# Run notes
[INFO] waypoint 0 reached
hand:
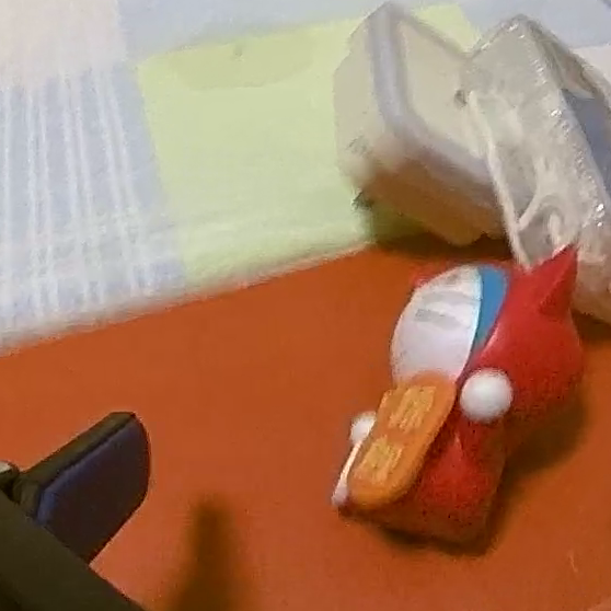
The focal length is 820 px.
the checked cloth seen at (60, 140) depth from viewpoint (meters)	0.28
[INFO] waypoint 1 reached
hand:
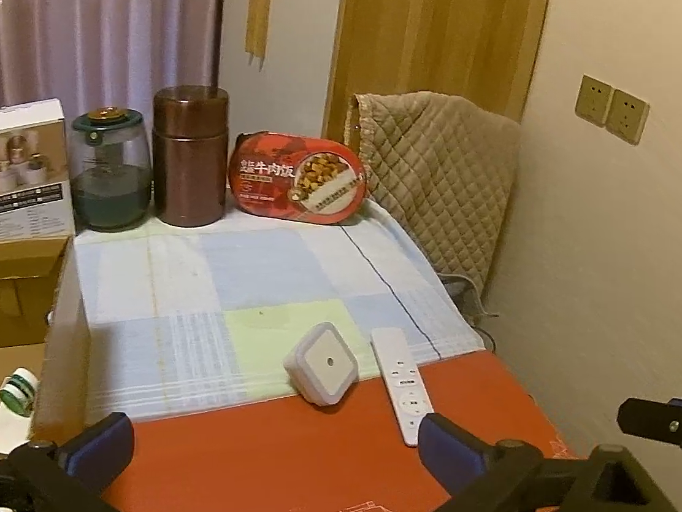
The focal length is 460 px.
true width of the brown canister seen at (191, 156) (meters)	0.11
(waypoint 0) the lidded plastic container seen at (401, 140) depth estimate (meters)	0.21
